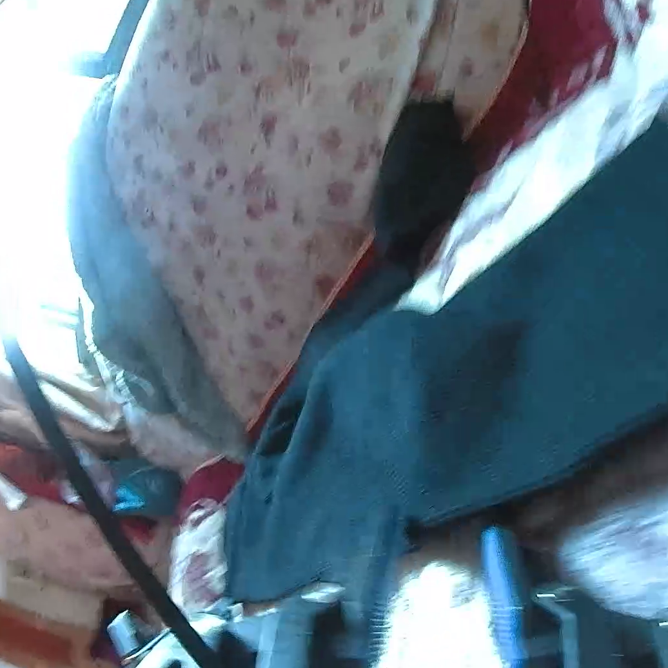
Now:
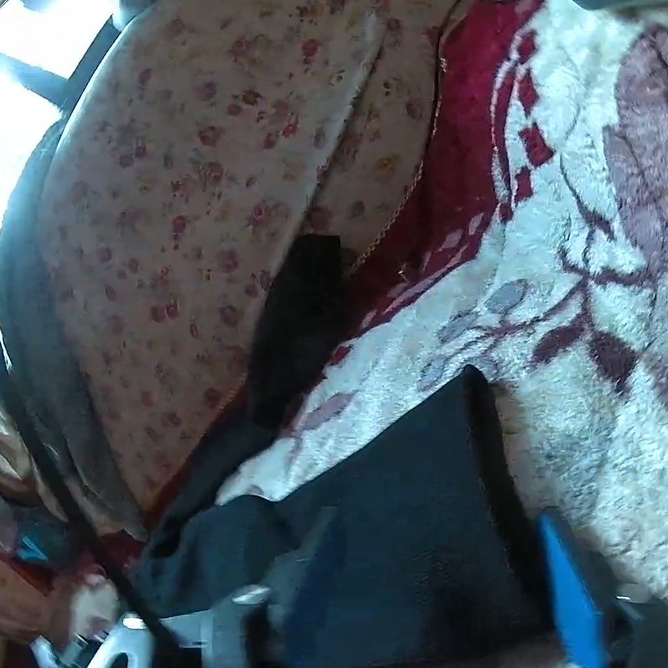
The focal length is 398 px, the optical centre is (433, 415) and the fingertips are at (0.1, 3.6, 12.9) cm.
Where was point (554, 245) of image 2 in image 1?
out of view
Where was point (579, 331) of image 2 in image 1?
out of view
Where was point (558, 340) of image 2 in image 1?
out of view
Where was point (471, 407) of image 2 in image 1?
out of view
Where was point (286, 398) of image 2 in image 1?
[420, 243]
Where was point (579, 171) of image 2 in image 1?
out of view
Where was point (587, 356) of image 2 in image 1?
out of view
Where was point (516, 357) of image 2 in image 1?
out of view
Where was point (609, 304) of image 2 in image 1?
out of view
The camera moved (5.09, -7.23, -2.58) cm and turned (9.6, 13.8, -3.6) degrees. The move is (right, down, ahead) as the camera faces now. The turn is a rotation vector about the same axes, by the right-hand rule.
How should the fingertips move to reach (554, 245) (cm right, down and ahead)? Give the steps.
Same point in image 1: out of view, so can't triangulate
Depth by eye ≈ 18.8 cm
Right of the camera ≈ 6.4 cm
Down from the camera ≈ -8.9 cm
From the fingertips = (right, down, depth) − fingertips = (6.4, -8.9, 18.8) − (0.1, 3.6, 12.9) = (6.3, -12.5, 5.9) cm
Would the fingertips close on that exact spot? no
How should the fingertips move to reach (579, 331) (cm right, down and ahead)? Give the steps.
Same point in image 1: out of view, so can't triangulate
Depth by eye ≈ 15.5 cm
Right of the camera ≈ 6.1 cm
Down from the camera ≈ -3.5 cm
From the fingertips = (right, down, depth) − fingertips = (6.1, -3.5, 15.5) − (0.1, 3.6, 12.9) = (6.0, -7.1, 2.6) cm
Would the fingertips close on that exact spot? no
